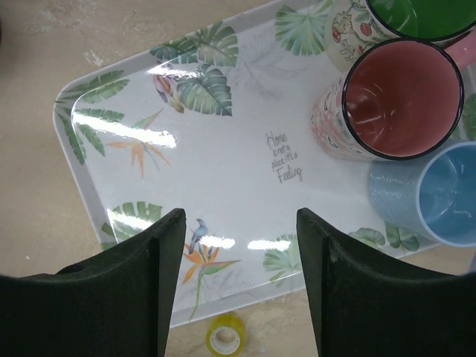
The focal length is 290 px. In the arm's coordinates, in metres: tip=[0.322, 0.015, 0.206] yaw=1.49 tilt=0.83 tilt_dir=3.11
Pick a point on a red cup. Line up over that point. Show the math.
Red cup: at (394, 108)
Spot straight below the gripper: (250, 185)
Error right in the image ≈ 0.144 m
Error up in the image ≈ 0.080 m
Image right, in the arm's axes = (cos(yaw), sin(yaw)) = (cos(1.49), sin(1.49)) = (0.081, 0.997)
Image up, in the arm's axes = (-sin(yaw), cos(yaw)) = (-0.997, 0.081)
Move = error right · image right + error up · image up = 0.144 · (0.081, 0.997) + 0.080 · (-0.997, 0.081) = (-0.068, 0.150) m
Target = tip + move = (0.322, 0.015) + (-0.068, 0.150) = (0.254, 0.165) m
Distance to move = √((-0.068)² + 0.150²) = 0.165 m
Lined up before moving (within 0.02 m)? 0.165 ≥ 0.02, so no
